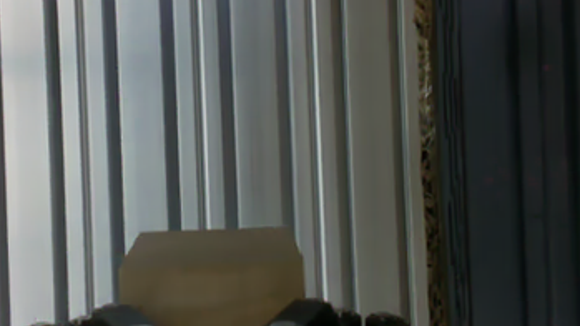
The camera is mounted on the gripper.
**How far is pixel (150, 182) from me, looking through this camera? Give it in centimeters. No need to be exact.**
52

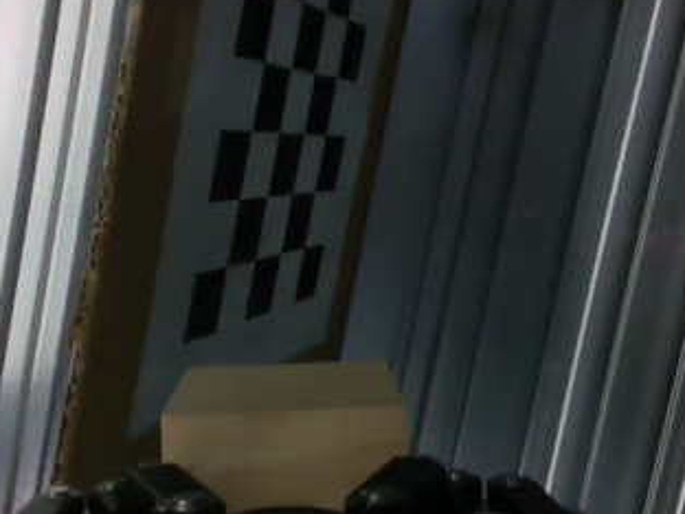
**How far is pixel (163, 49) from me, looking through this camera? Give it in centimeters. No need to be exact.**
33

